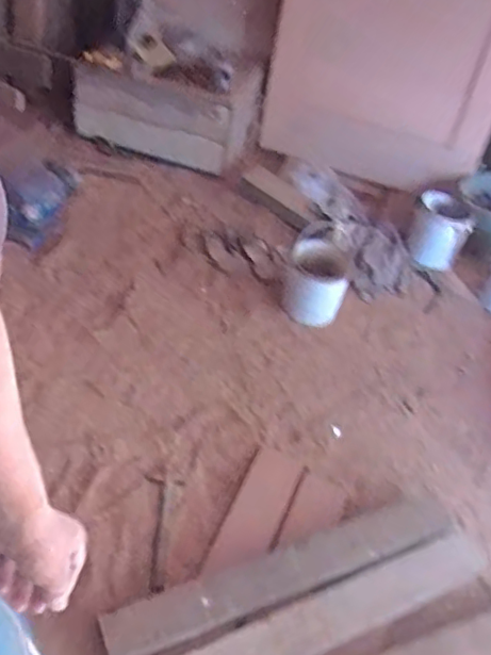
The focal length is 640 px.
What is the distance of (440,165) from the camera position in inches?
95.28

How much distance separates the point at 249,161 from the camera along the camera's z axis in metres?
2.287

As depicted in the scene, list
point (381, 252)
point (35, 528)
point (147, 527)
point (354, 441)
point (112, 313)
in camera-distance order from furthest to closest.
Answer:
point (381, 252) → point (112, 313) → point (354, 441) → point (147, 527) → point (35, 528)

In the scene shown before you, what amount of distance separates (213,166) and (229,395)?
91.0 centimetres

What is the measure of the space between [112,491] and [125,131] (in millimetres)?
1292

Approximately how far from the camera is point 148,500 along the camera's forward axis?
140.0 cm

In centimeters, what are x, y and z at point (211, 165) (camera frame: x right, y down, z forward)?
(-11.7, -55.3, 214.8)

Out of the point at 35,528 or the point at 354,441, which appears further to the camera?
the point at 354,441

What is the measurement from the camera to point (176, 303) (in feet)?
5.781

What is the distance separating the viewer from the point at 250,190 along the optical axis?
86.38 inches

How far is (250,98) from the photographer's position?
233.1 centimetres

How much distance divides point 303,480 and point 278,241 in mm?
877

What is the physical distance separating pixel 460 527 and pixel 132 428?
2.515 feet

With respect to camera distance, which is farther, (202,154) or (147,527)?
(202,154)

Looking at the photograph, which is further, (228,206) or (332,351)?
(228,206)

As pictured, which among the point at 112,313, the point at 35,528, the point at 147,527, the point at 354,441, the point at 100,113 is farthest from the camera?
the point at 100,113

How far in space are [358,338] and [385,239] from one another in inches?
15.71

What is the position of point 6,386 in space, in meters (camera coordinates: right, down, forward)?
(-0.169, 0.041, 0.453)

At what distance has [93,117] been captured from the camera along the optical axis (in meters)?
2.187

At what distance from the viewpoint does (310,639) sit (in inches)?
46.33

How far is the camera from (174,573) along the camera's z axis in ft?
4.196

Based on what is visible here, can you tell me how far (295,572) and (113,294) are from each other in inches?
35.05

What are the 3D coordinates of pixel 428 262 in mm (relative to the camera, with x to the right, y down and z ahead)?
(573, -205, 1988)
